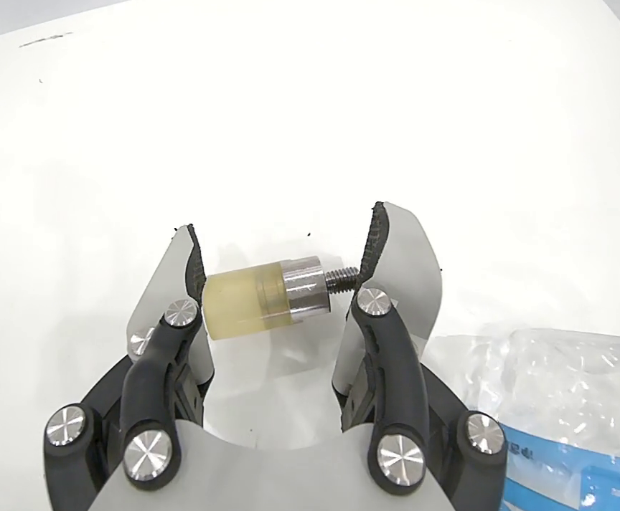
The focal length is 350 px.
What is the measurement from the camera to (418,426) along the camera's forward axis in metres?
0.066

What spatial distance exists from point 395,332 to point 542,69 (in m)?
0.201

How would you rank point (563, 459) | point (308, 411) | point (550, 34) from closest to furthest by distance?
point (563, 459) → point (308, 411) → point (550, 34)

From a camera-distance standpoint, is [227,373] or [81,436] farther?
[227,373]

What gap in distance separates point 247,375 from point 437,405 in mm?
90

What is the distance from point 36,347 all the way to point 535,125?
0.269 metres

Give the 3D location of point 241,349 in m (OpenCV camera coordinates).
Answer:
(-0.031, 0.041, 0.151)

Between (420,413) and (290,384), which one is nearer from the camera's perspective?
(420,413)

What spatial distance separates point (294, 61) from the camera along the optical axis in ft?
0.620

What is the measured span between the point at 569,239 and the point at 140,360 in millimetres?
185

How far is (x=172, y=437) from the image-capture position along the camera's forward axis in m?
0.062

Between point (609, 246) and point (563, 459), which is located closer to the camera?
point (563, 459)

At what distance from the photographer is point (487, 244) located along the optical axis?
163 millimetres

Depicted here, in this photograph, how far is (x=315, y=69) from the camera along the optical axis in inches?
7.39

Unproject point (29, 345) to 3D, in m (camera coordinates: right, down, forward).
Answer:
(-0.128, 0.042, 0.151)

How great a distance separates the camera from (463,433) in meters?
0.071

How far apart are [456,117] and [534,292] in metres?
0.096

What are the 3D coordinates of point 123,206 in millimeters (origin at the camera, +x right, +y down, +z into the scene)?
(-95, -24, 167)

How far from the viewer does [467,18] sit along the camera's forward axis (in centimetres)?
19.8

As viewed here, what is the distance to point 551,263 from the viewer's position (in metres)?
0.161

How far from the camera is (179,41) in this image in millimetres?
193

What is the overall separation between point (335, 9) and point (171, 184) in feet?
0.487

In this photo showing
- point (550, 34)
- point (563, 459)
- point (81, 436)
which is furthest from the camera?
point (550, 34)
